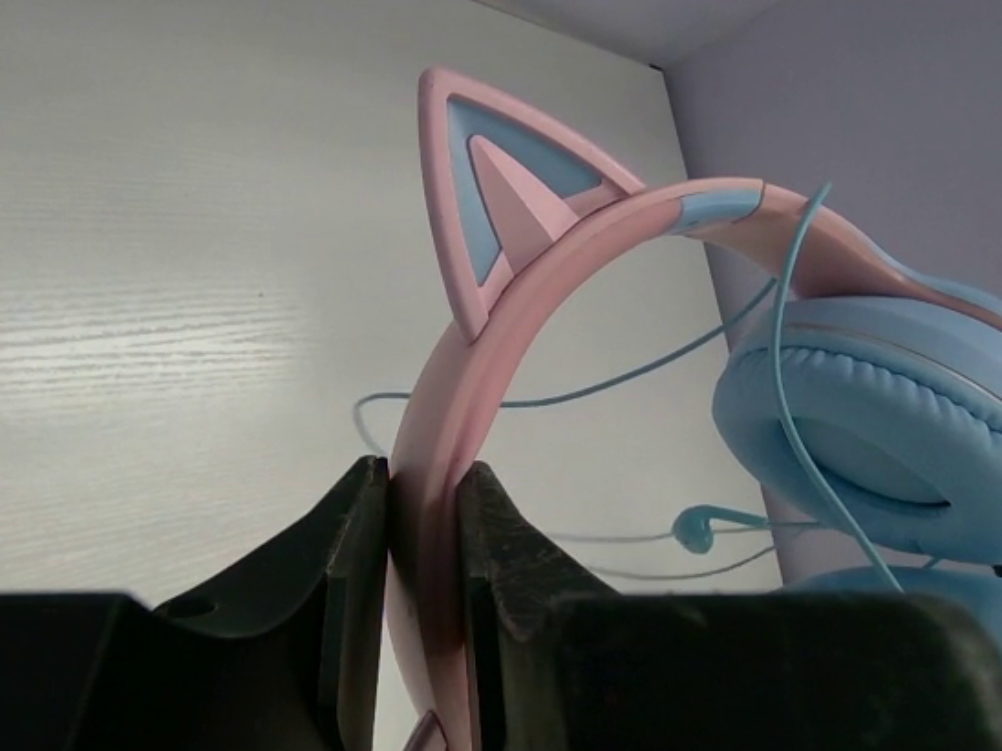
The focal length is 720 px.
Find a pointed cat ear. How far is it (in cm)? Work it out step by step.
Location: (512, 178)
Endpoints: (419, 108), (545, 250)
Apparent size = sqrt((545 - 419)^2 + (250 - 108)^2) = 190 px
Real size: about 3.6 cm
Distance from the camera = focal length * real size / apparent size = 720 * 3.6 / 190 = 13.6 cm
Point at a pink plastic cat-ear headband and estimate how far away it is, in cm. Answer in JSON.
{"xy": [532, 209], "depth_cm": 14.1}
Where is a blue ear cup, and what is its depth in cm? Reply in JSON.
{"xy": [907, 391], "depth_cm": 16.5}
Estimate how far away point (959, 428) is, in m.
0.162
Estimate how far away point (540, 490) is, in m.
0.602
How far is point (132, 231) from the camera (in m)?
0.410
